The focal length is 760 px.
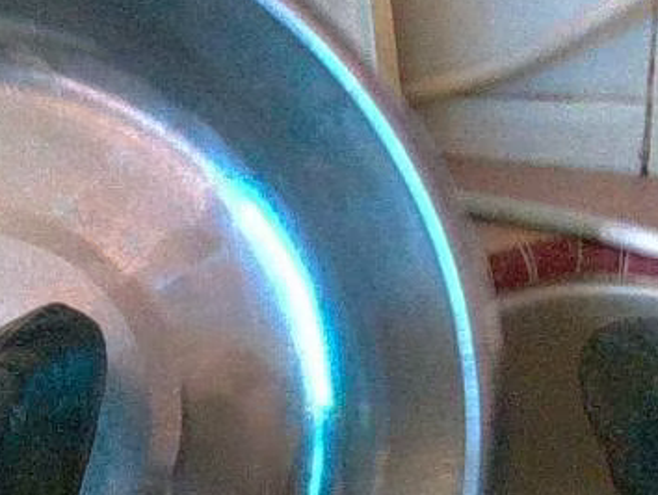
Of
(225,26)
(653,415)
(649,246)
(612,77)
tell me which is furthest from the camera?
(612,77)

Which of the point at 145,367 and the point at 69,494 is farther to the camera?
the point at 145,367

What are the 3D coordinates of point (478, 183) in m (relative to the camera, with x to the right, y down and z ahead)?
(0.078, -0.033, 0.398)

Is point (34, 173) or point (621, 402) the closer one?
point (621, 402)

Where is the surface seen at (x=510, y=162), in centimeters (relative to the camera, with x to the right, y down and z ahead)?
(9.8, -4.5, 41.6)

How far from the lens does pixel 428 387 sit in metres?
0.111

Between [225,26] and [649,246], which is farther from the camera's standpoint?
[649,246]

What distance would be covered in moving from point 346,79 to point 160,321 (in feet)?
0.171

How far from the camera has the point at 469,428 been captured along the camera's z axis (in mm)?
99

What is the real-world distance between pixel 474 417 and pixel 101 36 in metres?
0.080

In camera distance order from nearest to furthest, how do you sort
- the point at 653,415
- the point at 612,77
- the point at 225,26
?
the point at 653,415 < the point at 225,26 < the point at 612,77

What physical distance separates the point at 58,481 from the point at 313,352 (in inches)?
2.18

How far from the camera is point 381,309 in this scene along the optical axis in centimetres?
11.8

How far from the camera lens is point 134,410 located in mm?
119

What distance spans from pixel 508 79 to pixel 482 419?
1.083 ft

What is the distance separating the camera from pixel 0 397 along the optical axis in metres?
0.069

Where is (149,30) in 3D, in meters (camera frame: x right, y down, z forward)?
(-0.027, -0.032, 0.113)

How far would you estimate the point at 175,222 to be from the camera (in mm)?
129

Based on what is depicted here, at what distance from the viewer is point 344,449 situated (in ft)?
0.397

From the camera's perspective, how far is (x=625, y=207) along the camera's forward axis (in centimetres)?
35.0

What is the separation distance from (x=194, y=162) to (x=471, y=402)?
62 millimetres

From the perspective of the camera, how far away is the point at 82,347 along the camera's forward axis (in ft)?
0.295
